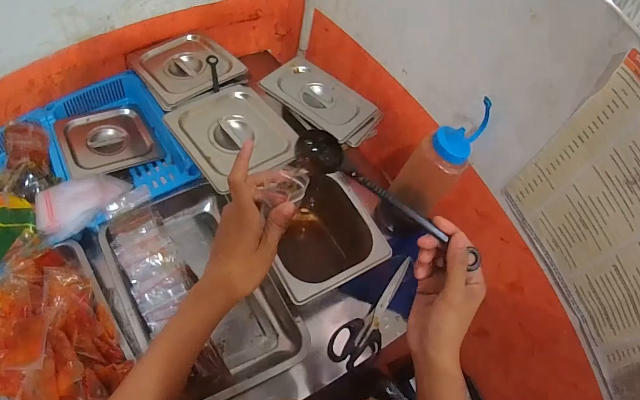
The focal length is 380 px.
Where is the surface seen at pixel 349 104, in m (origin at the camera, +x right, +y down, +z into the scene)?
(0.054, -0.161, 0.635)

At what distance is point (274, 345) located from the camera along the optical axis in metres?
0.507

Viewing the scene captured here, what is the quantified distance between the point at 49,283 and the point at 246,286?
0.976ft

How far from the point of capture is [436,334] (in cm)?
30.6

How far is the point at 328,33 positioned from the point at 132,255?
1.811 ft

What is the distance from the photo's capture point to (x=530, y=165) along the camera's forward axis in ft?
1.568

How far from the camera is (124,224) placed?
0.504 metres

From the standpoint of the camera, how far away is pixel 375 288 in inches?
22.41

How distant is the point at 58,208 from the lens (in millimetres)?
464

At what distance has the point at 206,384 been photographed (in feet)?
1.438

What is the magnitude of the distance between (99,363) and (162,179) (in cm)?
32.9

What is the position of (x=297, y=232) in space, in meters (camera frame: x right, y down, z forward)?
(-0.036, 0.052, 0.621)

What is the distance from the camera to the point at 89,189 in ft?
1.623

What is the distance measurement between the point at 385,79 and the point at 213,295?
0.494 m

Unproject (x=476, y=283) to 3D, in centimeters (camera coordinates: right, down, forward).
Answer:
(14.6, 6.9, 32.5)

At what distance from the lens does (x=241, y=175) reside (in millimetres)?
351
